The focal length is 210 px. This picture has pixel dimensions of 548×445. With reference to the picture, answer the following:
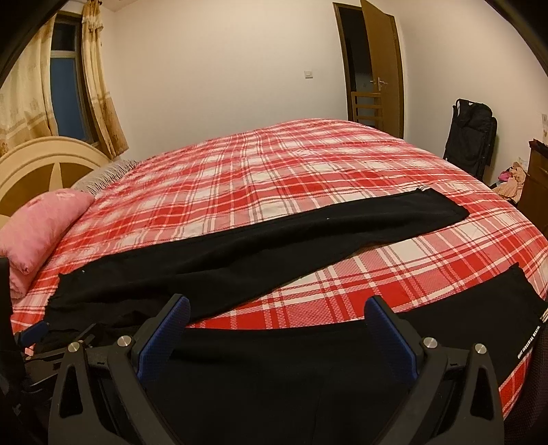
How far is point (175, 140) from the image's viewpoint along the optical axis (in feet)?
6.074

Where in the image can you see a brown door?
(380, 65)

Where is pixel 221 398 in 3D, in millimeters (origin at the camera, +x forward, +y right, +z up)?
(146, -51, -151)

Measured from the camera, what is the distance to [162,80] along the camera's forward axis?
57.34 inches

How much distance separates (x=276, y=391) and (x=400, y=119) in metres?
3.181

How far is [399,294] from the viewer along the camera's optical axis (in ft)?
0.695

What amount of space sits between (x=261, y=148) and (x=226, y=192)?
404mm

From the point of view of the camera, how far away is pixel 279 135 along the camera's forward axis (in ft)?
3.371

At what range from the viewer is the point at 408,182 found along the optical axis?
43.4 centimetres

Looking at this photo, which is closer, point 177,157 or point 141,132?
point 177,157

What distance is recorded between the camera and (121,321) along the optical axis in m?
0.203

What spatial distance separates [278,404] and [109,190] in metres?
1.127

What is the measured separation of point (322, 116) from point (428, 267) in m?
2.371

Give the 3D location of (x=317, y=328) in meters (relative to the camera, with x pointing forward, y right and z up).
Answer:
(0.197, 0.041, -0.095)

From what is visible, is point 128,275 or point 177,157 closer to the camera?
point 128,275

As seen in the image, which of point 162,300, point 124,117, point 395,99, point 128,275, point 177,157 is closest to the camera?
point 162,300

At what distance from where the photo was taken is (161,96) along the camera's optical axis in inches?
60.86

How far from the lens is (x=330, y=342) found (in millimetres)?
180
